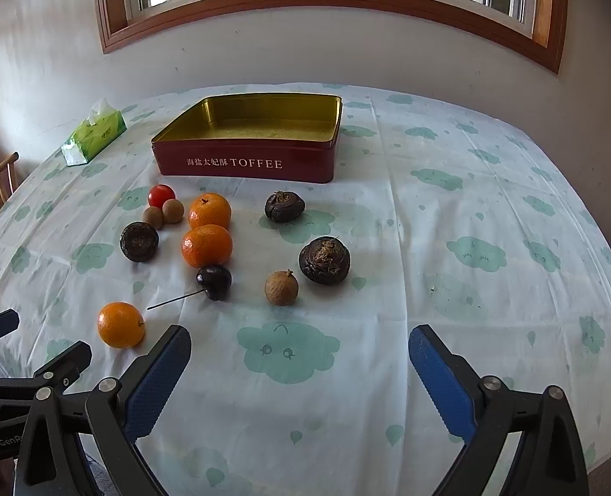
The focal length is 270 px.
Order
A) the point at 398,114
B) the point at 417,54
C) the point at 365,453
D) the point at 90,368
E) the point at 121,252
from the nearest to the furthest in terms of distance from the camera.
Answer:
the point at 365,453 → the point at 90,368 → the point at 121,252 → the point at 398,114 → the point at 417,54

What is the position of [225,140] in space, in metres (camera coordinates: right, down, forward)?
(-0.088, -0.119, 0.269)

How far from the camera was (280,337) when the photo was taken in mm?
178

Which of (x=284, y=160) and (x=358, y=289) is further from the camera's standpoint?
(x=284, y=160)

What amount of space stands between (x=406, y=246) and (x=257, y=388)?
17.3cm

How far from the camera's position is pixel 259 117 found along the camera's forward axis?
0.404 meters

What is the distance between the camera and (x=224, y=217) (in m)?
0.231

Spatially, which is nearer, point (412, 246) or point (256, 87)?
point (412, 246)

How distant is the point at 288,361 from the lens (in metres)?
0.167

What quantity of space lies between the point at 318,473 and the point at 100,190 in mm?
430

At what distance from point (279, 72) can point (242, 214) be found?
618 millimetres

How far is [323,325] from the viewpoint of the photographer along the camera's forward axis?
0.605 feet

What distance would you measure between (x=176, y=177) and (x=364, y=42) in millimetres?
613

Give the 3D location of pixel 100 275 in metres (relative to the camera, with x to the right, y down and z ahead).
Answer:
(-0.206, 0.027, 0.209)

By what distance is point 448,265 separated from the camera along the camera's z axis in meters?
0.217

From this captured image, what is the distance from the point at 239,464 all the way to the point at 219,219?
0.635 ft

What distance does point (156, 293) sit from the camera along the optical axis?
0.199 metres

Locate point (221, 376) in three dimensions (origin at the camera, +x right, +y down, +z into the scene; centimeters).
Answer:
(-5.6, 8.7, 15.8)

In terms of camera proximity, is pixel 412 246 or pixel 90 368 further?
pixel 412 246

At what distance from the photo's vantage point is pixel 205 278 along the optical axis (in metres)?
0.185

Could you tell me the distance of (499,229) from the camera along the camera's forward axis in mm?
249

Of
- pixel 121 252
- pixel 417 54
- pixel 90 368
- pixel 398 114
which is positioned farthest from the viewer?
pixel 417 54

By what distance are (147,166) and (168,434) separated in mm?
356
